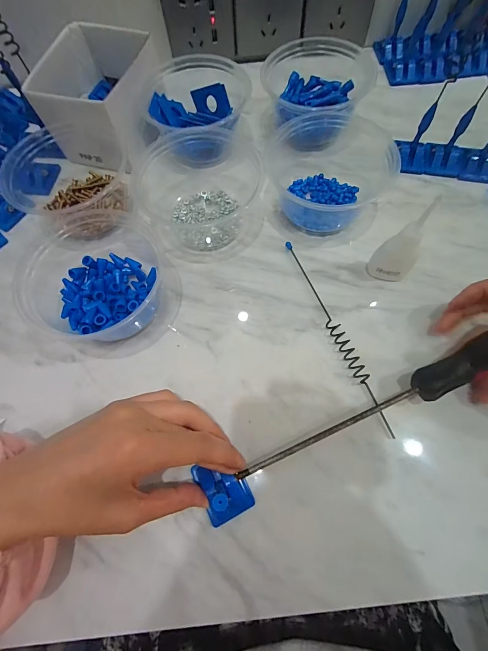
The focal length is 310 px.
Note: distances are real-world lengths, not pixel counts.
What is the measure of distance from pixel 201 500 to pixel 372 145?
400mm

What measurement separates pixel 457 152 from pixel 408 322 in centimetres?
20.8

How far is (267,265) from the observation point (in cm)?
30.2

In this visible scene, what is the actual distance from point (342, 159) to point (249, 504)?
364 mm

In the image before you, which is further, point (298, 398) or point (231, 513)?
point (298, 398)

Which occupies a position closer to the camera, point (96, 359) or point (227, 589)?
point (227, 589)

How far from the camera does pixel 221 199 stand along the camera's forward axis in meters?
0.327

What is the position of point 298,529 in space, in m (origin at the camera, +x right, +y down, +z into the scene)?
(0.039, 0.147, 0.221)

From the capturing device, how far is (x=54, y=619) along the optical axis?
20.6 centimetres

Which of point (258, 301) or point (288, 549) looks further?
point (258, 301)

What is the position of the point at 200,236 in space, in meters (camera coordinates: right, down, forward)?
(-0.043, -0.090, 0.309)

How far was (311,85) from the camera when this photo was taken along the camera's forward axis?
351 millimetres

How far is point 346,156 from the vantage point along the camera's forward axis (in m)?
0.354

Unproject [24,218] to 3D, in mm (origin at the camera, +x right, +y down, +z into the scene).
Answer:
(-238, -116, 332)

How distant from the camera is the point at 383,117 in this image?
1.193 ft

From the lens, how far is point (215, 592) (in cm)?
20.9

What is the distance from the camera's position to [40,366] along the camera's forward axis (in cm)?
27.5

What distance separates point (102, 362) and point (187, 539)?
157 mm

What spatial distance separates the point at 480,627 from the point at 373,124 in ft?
3.217

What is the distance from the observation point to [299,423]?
245mm

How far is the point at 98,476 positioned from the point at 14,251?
0.277 meters
